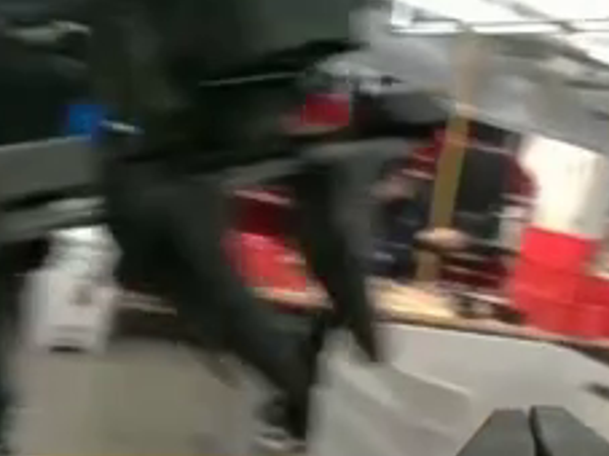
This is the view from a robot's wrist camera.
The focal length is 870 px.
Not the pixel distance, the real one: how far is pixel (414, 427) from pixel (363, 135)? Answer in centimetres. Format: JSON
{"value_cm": 15.4}
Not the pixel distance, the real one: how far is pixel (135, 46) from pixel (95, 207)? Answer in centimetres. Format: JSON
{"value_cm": 5.6}
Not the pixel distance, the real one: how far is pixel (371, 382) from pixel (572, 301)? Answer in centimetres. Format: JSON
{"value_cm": 265.2}
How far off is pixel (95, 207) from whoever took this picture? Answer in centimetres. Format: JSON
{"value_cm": 29.8}
